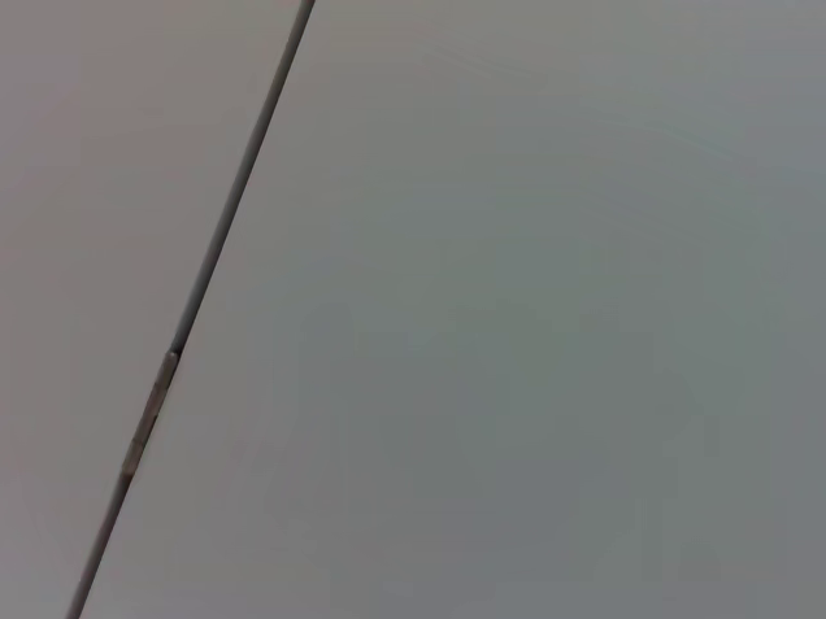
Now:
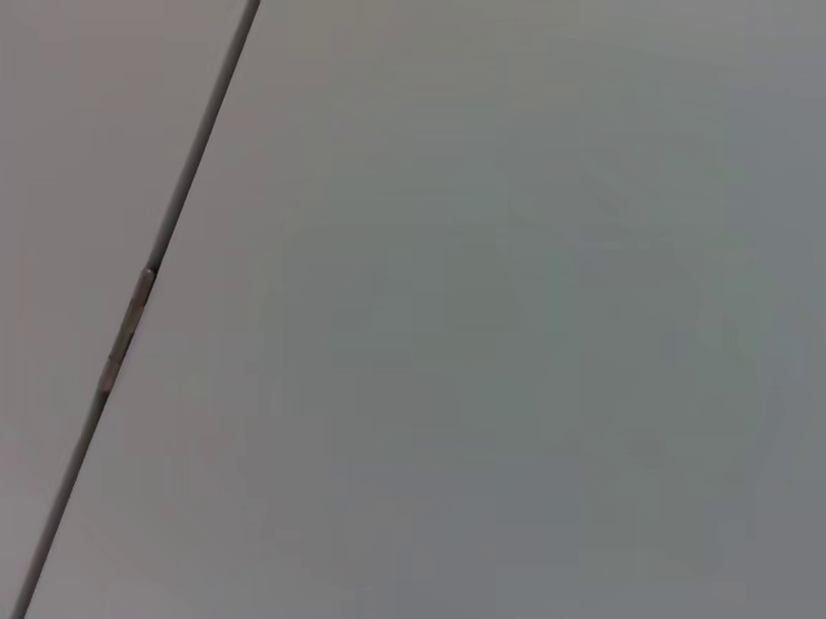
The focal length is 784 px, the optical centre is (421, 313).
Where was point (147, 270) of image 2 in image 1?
[171, 353]
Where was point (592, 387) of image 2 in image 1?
[618, 468]
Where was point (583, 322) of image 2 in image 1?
[607, 403]
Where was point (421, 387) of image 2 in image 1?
[445, 468]
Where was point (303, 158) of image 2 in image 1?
[324, 243]
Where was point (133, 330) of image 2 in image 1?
[156, 412]
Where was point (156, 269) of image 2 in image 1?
[179, 352]
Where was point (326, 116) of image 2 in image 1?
[347, 201]
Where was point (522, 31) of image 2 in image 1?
[538, 119]
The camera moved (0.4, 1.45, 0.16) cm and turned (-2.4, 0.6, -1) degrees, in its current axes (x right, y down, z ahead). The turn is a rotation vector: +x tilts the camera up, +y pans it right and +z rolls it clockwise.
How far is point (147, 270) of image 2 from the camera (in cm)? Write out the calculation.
Match in image 1: (171, 353)
Lens distortion: small
Corrected for the turn = (171, 353) rotated by (2.4, -0.6, 1) degrees = (162, 316)
Shift in y = 316 − 270 = 46 px
Pixels from centre = 316 − 313 = 3 px
Depth = (focal length × move down − pixels from centre × move ahead) / shift = (784 × 1.45 − 3 × 0.16) / 46 = (1136.8 − 0.48) / 46 = 1136.32 / 46 = 24.7 cm
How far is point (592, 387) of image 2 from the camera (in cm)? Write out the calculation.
Match in image 1: (618, 468)
Lens distortion: small
Corrected for the turn = (618, 468) rotated by (2.4, -0.6, 1) degrees = (605, 437)
Shift in y = 437 − 387 = 50 px
Pixels from centre = 437 − 313 = 124 px
Depth = (focal length × move down − pixels from centre × move ahead) / shift = (784 × 1.45 − 124 × 0.16) / 50 = (1136.8 − 19.84) / 50 = 1116.96 / 50 = 22.3 cm
